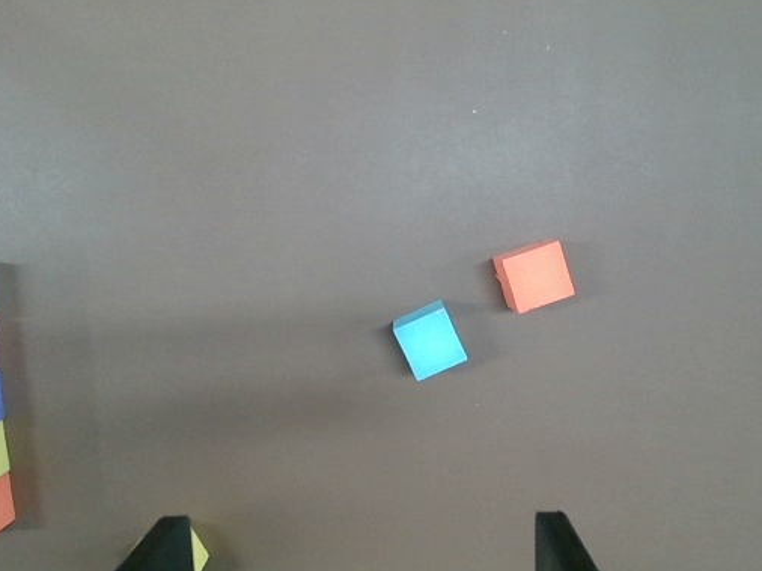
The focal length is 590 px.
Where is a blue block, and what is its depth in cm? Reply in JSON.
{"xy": [425, 333], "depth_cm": 60.5}
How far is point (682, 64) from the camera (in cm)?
62.7
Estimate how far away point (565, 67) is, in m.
0.626
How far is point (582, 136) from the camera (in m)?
0.636
